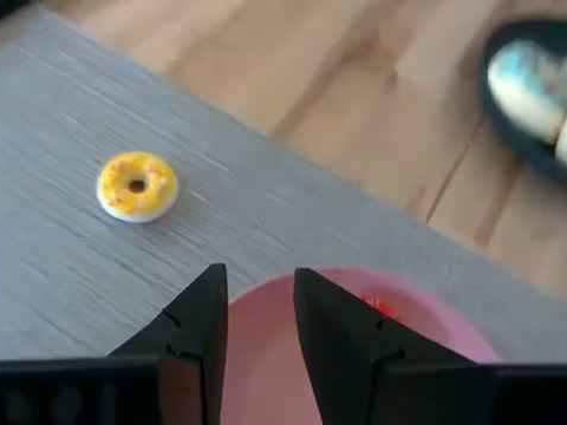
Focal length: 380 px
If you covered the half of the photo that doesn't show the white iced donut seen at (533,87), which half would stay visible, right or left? right
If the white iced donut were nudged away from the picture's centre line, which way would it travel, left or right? right
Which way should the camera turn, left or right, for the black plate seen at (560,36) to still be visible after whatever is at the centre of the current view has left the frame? right
